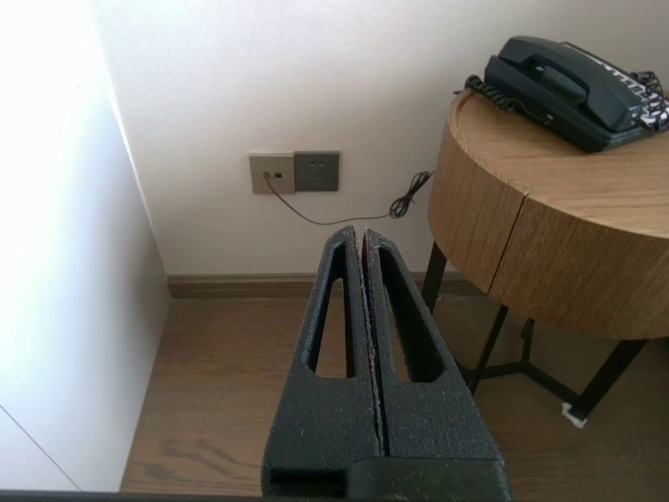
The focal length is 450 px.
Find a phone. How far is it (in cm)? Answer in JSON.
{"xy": [602, 105], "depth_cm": 51.4}
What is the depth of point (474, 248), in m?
0.548
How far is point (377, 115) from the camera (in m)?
0.857
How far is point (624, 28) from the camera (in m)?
0.758
